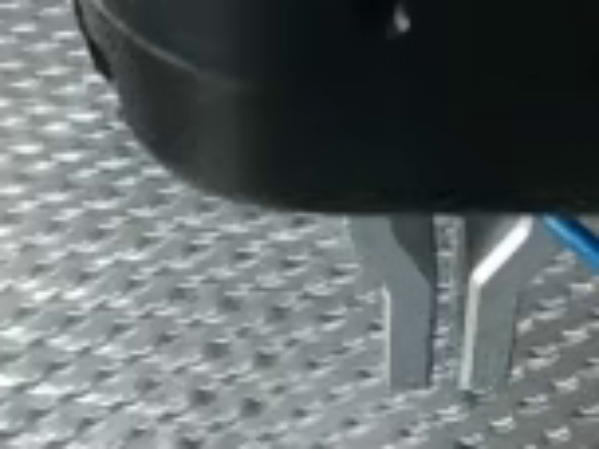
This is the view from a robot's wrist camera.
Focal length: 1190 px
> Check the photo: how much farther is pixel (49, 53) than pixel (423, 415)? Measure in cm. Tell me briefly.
Something like 11.0 centimetres.
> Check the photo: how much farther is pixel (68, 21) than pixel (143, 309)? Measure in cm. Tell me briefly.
Something like 7.6 centimetres.
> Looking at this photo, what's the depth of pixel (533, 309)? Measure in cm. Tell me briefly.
Looks like 44.3 centimetres.
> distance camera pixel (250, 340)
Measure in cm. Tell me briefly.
The depth is 45.6 centimetres.
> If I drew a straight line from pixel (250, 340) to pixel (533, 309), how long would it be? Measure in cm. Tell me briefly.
Approximately 10.8 centimetres.
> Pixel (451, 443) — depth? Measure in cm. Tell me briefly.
Its depth is about 42.2 centimetres.
